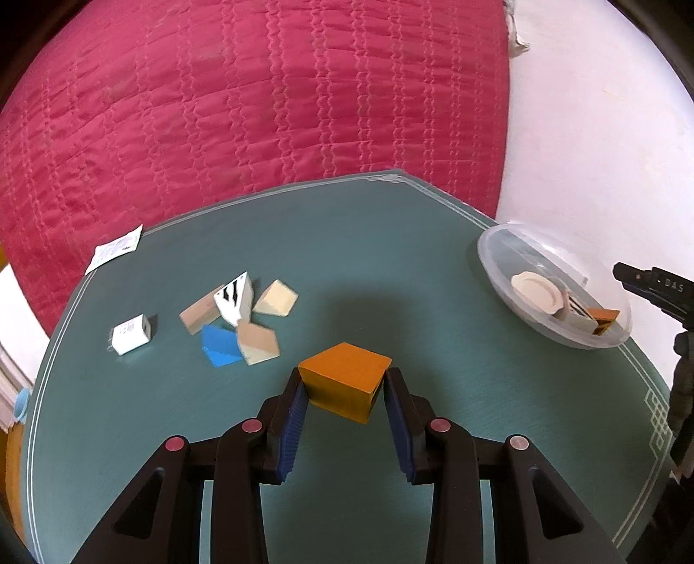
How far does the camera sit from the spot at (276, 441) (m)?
0.073 meters.
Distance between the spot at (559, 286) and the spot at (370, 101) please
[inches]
22.9 inches.
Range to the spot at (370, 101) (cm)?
51.8 centimeters.
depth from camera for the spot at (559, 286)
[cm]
26.3 centimeters.
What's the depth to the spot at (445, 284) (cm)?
27.8 centimeters.
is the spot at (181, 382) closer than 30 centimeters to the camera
Yes.
